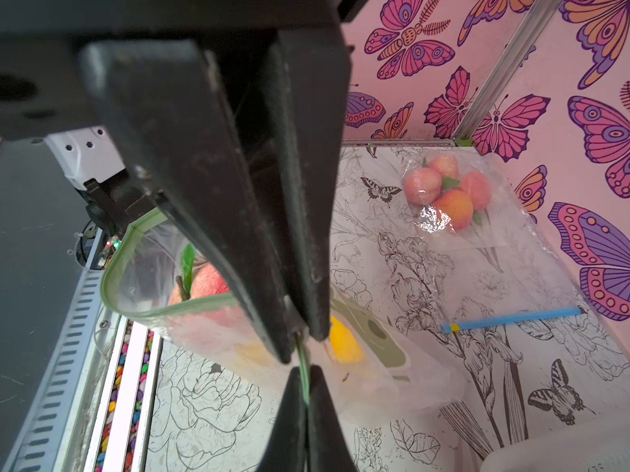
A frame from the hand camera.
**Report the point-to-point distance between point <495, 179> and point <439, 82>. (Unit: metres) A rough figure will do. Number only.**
0.26

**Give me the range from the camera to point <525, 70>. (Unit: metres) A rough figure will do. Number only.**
0.61

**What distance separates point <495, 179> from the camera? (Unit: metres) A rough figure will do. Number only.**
0.65

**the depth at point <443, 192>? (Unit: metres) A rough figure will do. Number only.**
0.53

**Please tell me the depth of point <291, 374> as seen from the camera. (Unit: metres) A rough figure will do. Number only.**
0.09

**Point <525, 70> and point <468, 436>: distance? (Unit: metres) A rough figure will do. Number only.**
0.69

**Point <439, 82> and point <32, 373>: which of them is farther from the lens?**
point <439, 82>

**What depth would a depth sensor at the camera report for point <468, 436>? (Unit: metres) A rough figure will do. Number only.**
0.36

